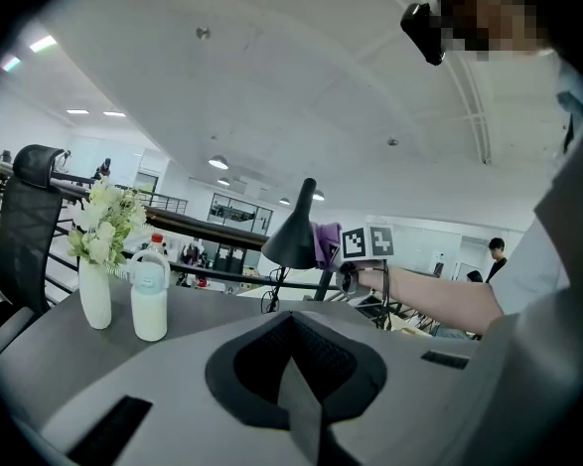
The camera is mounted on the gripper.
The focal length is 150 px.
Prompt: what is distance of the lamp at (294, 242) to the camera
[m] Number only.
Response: 0.348

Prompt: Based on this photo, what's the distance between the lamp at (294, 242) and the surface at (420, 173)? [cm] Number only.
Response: 403.1

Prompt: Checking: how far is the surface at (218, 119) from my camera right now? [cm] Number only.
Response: 280.9

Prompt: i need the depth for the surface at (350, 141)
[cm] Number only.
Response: 304.8

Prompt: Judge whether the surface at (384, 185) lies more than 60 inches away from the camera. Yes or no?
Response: yes

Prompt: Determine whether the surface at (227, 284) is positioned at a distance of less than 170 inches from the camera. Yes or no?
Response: no

